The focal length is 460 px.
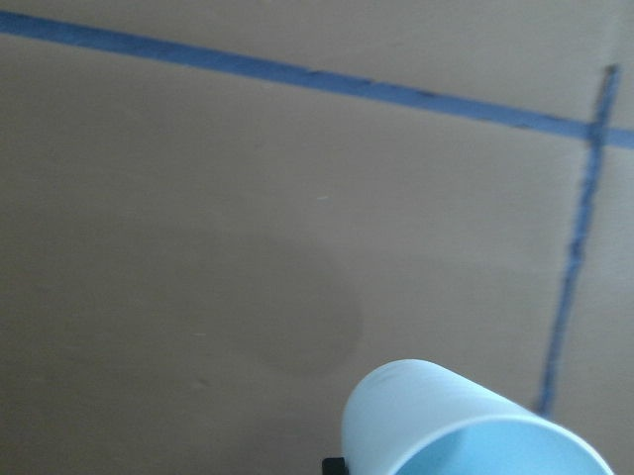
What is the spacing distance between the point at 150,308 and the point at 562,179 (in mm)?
234

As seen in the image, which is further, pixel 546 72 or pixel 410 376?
pixel 546 72

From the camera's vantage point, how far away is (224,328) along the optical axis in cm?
23.6

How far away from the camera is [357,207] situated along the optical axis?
0.795 ft

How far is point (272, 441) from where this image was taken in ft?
0.801

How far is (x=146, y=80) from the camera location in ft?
0.728

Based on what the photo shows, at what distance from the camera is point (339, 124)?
23.8 centimetres

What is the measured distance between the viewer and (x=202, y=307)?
0.766 feet

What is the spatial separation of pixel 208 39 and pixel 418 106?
0.112m

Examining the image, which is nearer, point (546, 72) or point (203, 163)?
point (203, 163)

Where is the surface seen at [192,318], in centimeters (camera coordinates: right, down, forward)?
(-6.3, 3.9, 23.3)

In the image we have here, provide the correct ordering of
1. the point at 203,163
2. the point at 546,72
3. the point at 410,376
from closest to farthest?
1. the point at 410,376
2. the point at 203,163
3. the point at 546,72

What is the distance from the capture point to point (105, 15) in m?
0.217

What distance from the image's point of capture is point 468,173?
25.1 cm

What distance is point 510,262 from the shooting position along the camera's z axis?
0.258m

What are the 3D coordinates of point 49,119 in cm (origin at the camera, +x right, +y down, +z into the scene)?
(-12.6, -5.7, 21.6)

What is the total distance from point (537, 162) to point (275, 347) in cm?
17.6

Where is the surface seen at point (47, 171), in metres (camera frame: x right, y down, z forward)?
(-0.128, -0.032, 0.218)

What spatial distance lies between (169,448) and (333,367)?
9.3 centimetres

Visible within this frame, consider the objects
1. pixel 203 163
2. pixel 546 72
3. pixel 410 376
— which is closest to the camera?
pixel 410 376

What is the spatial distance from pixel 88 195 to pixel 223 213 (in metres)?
0.064

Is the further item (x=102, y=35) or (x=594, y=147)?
(x=594, y=147)

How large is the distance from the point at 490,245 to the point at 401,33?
124 mm
